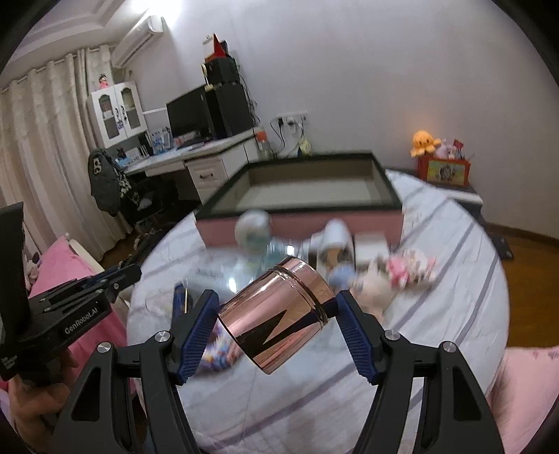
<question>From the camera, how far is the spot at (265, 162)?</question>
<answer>18.3 in</answer>
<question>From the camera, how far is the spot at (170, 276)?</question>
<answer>11.0 in</answer>
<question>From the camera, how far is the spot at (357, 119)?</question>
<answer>45.4 in</answer>
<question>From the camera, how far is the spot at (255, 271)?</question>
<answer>8.4 in</answer>
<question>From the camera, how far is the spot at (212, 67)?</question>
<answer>40.1 in</answer>
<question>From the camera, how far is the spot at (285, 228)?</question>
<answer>10.8 in</answer>
